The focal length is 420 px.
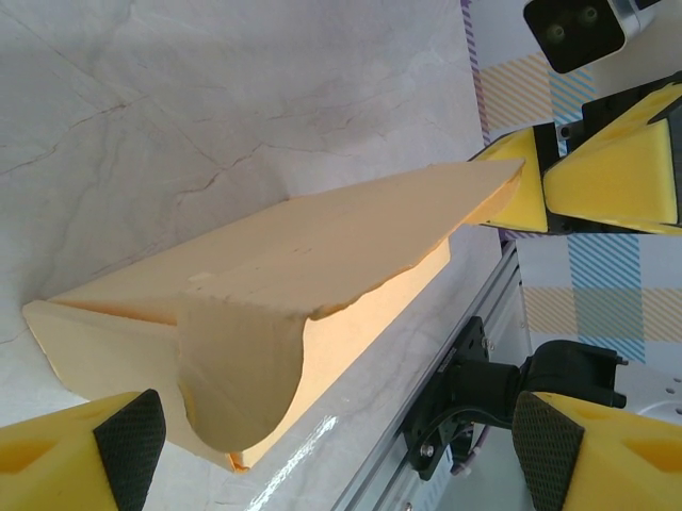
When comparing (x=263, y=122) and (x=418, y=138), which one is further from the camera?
(x=418, y=138)

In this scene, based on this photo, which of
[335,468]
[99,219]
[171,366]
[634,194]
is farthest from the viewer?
[335,468]

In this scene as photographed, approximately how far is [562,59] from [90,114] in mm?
225

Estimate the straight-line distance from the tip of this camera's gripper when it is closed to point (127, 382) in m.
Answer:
0.073

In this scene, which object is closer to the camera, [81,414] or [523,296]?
[81,414]

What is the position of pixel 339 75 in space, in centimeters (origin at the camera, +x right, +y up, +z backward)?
(0.3, 13.6, -31.1)

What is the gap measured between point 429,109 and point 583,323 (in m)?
0.455

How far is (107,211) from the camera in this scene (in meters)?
0.178

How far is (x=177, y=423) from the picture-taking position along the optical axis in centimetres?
11.5

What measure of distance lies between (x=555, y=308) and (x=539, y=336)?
64 millimetres

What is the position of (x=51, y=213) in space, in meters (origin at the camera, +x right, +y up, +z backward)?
(-0.110, 0.017, -0.161)

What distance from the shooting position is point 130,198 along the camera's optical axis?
18.6cm

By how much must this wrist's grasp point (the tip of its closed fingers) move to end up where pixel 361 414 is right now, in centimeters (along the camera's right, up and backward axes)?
(2.0, -8.7, -23.0)

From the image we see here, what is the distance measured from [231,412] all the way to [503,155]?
0.608 ft

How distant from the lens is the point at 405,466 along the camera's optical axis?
374mm

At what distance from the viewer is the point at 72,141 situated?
0.550ft

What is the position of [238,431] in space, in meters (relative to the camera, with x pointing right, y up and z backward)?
(-0.021, -0.039, -0.092)

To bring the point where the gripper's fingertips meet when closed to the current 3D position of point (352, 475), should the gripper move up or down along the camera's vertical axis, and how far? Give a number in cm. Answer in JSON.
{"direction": "down", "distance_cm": 12.8}

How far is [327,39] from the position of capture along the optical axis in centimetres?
30.2

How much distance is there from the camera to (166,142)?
201mm

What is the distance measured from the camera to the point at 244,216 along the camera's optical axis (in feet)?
0.776

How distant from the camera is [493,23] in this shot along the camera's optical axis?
22.34 inches

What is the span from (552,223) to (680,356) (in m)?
0.562

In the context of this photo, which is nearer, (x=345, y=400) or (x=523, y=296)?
(x=345, y=400)

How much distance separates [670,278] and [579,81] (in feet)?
0.975

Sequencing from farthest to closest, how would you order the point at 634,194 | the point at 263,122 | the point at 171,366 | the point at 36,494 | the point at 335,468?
the point at 335,468, the point at 263,122, the point at 634,194, the point at 171,366, the point at 36,494

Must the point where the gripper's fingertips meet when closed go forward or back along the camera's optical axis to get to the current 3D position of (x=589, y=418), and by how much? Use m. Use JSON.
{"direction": "back", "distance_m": 0.018}
